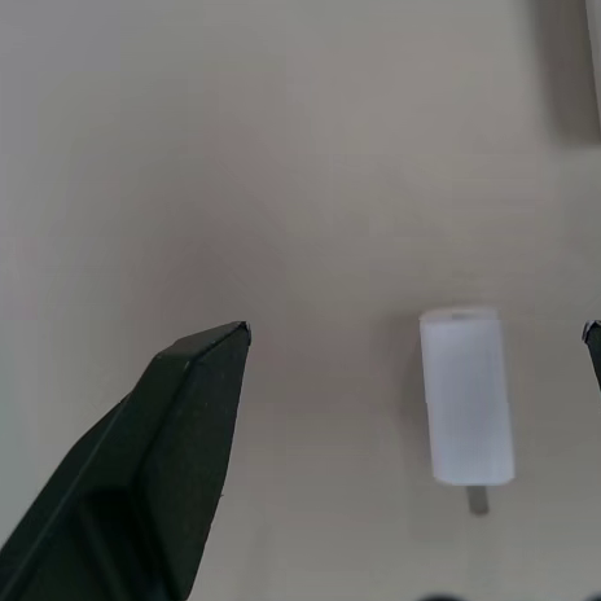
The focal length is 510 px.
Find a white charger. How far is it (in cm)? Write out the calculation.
Location: (468, 396)
Edges: (427, 414), (510, 406)
Size in pixels = sqrt((510 - 427)**2 + (414 - 406)**2) = 83 px
True size ~ 2.3 cm
Distance from the camera = focal length * true size / size in pixels = 510 * 2.3 / 83 = 14.1 cm
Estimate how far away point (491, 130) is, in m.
0.154
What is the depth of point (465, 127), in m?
0.155
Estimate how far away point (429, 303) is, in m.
0.159
